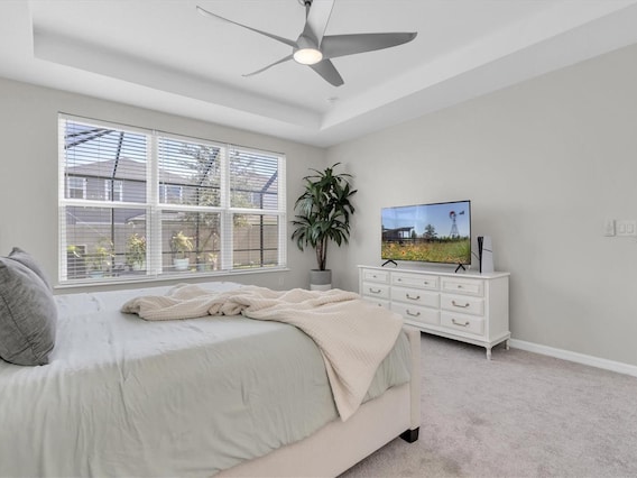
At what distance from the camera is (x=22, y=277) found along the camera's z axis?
47.4 inches

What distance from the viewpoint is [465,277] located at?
3.21 m

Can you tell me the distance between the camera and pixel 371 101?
3951mm

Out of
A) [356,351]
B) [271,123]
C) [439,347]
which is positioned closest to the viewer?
[356,351]

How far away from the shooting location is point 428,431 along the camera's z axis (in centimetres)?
192

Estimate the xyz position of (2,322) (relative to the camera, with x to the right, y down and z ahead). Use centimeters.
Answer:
(-106, 28, 111)

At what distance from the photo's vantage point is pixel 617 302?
2815 millimetres

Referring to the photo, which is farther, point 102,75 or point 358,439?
point 102,75

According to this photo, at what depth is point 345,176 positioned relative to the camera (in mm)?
5227

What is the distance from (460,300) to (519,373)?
2.49 ft

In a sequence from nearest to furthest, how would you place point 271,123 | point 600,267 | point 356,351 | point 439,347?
point 356,351
point 600,267
point 439,347
point 271,123

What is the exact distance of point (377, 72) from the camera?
11.6 feet

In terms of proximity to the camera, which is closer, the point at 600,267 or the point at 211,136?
the point at 600,267

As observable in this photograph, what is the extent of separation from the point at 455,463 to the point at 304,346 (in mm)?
989

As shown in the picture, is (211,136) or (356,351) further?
(211,136)

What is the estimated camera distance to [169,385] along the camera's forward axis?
42.9 inches

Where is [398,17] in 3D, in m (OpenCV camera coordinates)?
(0.63, -1.75, 2.67)

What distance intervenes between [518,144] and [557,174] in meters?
0.48

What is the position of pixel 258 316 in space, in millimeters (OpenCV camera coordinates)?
(-297, 384, 1651)

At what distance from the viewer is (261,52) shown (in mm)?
3132

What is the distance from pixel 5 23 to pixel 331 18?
2.31 m

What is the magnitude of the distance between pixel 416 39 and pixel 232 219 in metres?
3.04

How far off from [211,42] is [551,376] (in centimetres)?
397
